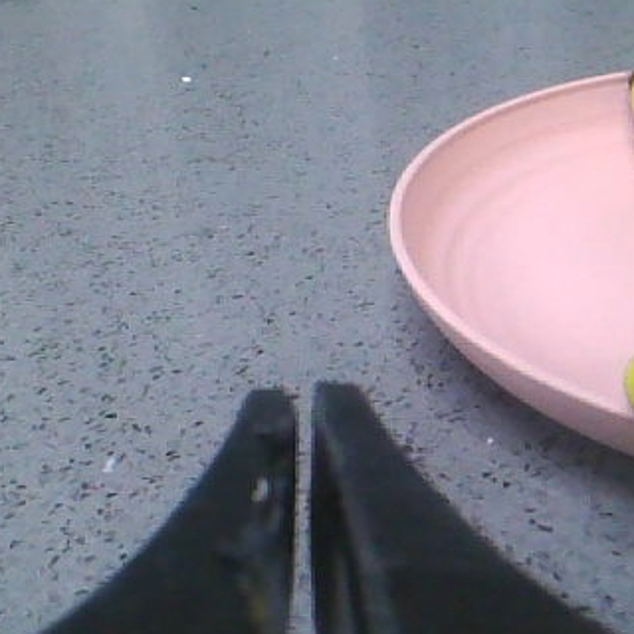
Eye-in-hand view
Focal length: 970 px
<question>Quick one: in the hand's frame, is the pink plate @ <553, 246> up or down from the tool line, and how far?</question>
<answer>3.5 centimeters down</answer>
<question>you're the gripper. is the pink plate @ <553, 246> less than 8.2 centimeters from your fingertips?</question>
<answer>no</answer>
